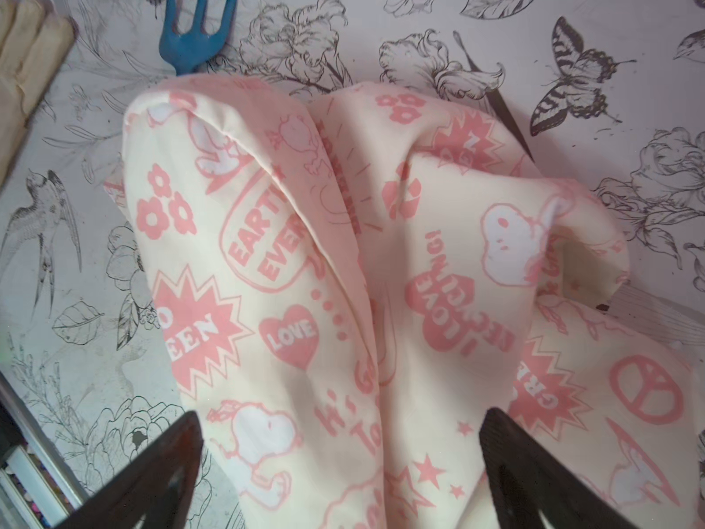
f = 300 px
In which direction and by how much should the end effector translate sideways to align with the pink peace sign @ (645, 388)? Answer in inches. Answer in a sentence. The TCP must translate sideways to align with the pink peace sign @ (645, 388), by 6.3 inches right.
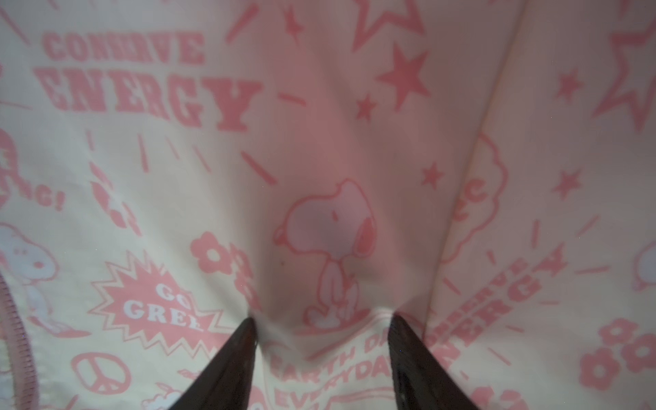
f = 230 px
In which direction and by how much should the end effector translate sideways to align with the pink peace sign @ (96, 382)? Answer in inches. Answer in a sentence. The TCP must translate sideways to align with the pink peace sign @ (96, 382), by 4.7 inches left.
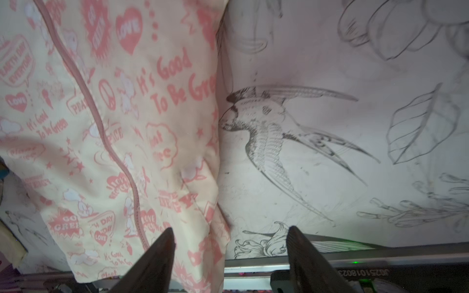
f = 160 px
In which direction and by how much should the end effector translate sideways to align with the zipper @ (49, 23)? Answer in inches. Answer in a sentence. The TCP must translate sideways to align with the zipper @ (49, 23), by 8.2 inches left.
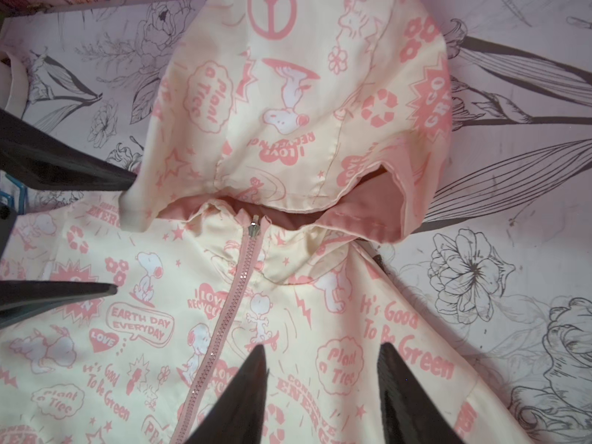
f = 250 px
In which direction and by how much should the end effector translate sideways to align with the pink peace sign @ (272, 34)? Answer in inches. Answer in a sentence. The TCP must translate sideways to align with the pink peace sign @ (272, 34), by 1.4 inches left.
